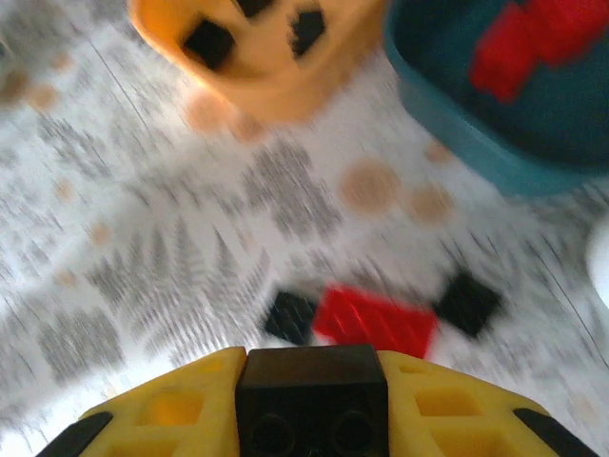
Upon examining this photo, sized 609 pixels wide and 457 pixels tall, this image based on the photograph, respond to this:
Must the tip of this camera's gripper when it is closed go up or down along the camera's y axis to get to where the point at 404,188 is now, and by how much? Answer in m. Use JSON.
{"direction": "up", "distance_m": 0.063}

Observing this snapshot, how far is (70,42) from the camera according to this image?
0.357 meters

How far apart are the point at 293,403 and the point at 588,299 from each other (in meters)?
0.220

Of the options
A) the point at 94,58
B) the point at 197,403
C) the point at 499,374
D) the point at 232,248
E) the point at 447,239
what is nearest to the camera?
the point at 197,403

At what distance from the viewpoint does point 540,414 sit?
0.061 meters

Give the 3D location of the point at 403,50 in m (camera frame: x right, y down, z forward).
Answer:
(0.064, -0.118, 0.246)

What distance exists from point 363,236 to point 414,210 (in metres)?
0.037

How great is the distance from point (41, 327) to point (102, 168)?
0.439ft

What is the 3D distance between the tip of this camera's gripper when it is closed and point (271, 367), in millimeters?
23

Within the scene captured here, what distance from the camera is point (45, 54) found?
14.18 inches

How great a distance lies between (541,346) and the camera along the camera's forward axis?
21.1 cm

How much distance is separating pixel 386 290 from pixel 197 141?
186mm

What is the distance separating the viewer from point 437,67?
265 millimetres

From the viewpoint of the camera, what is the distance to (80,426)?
0.194 ft

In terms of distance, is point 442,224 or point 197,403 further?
point 442,224

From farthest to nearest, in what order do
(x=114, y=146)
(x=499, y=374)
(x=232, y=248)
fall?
1. (x=114, y=146)
2. (x=232, y=248)
3. (x=499, y=374)

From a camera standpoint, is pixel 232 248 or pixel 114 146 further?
pixel 114 146

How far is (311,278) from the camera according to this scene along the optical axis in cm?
24.8

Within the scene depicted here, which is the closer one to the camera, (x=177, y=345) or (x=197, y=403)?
(x=197, y=403)

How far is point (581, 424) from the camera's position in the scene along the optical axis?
0.647ft

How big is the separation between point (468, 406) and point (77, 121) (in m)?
0.375

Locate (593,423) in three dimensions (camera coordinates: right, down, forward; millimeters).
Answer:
(153, 104, 197)

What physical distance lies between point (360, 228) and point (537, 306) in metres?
0.115

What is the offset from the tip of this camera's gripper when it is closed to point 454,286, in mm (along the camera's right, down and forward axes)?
(82, -3, 117)

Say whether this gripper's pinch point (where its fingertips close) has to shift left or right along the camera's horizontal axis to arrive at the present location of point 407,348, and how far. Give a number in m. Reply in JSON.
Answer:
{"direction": "right", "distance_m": 0.054}

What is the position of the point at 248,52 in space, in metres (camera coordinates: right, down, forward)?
(-0.048, -0.144, 0.303)

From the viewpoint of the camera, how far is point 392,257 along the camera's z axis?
241mm
